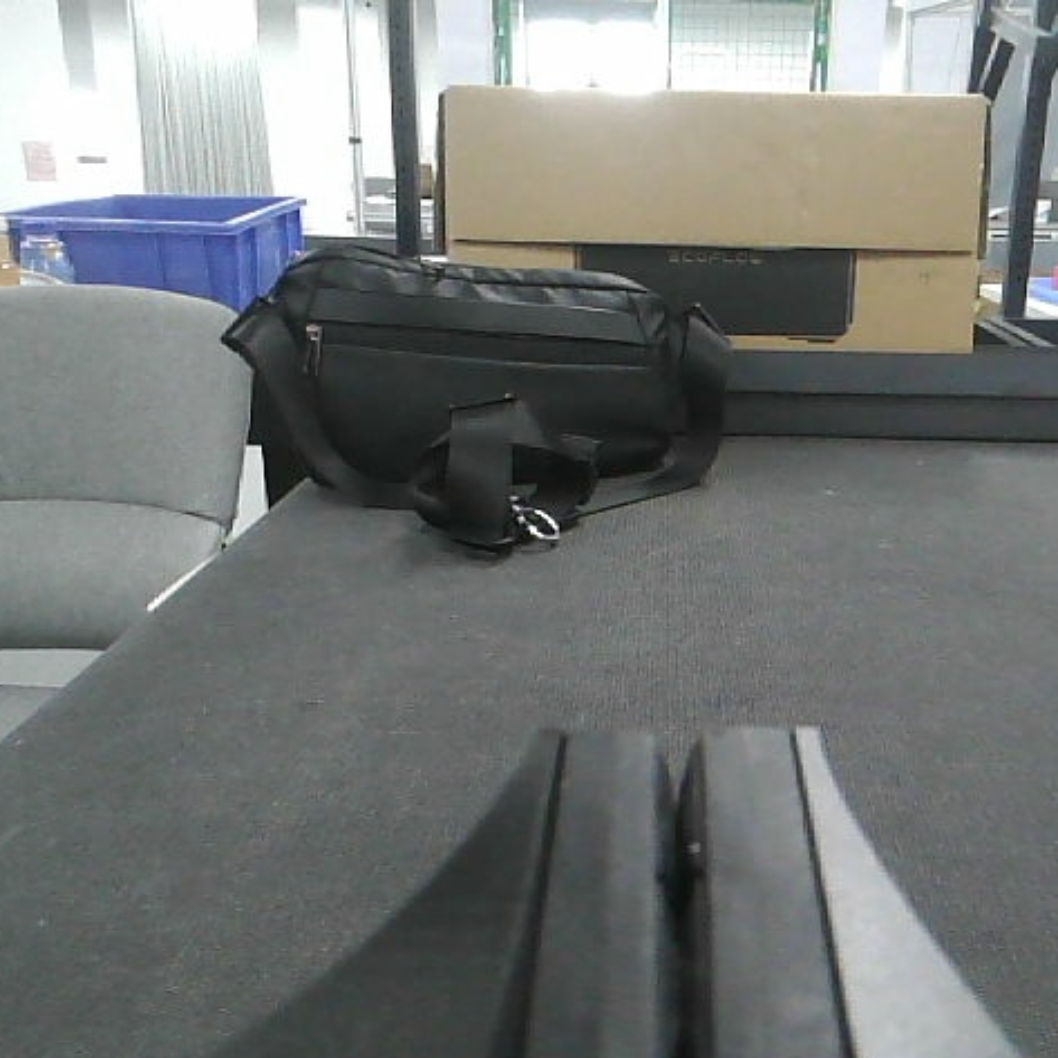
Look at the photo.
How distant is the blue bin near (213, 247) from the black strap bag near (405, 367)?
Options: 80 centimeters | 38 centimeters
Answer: 80 centimeters
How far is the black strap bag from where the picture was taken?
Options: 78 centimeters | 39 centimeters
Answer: 78 centimeters
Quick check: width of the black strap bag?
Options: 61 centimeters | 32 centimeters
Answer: 32 centimeters
